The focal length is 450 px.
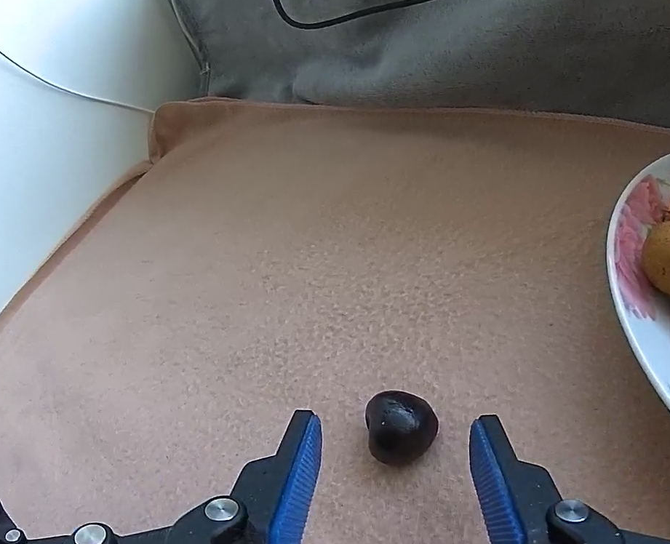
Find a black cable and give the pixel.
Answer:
[388,6]

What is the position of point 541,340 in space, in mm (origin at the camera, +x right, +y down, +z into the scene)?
(76, 25, 153)

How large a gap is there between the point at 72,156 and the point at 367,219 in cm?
31.2

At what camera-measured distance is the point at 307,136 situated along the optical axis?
339mm

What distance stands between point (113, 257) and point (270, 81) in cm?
20.6

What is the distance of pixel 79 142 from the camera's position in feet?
1.216

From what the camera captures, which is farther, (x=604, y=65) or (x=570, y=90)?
(x=570, y=90)

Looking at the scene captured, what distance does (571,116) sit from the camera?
0.222 m

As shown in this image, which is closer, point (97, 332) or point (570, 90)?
point (570, 90)

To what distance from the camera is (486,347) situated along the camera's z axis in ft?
0.525

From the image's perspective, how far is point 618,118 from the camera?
0.670ft

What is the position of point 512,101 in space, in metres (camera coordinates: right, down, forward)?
(0.102, -0.104, 0.239)

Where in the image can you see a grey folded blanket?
(534, 13)

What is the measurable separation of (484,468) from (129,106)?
1.461 ft

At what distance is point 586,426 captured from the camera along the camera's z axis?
123mm

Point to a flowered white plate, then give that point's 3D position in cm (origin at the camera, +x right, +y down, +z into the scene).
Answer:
[643,318], at (9.4, 1.3, 11.4)

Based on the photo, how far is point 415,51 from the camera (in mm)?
255

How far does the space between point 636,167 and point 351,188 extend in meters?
0.163

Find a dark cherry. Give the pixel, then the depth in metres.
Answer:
(401, 436), 0.132 metres

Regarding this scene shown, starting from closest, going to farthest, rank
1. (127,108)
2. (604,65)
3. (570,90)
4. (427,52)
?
(604,65)
(570,90)
(427,52)
(127,108)

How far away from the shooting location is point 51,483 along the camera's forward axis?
0.183 metres
